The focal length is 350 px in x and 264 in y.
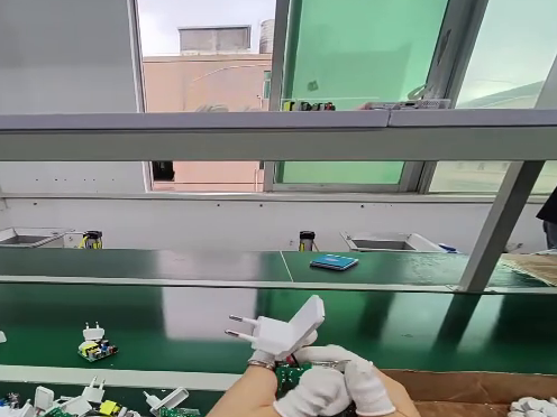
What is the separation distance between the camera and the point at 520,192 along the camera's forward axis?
87.9 cm

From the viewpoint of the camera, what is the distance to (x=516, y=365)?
1896 mm

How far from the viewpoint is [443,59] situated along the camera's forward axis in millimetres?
2405

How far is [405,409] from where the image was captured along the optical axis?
0.588 feet

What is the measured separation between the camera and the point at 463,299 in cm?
94.7

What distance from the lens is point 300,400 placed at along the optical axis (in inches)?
6.15

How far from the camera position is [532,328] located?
1651 mm

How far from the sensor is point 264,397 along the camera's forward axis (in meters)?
0.17

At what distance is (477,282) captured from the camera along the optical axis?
36.86 inches
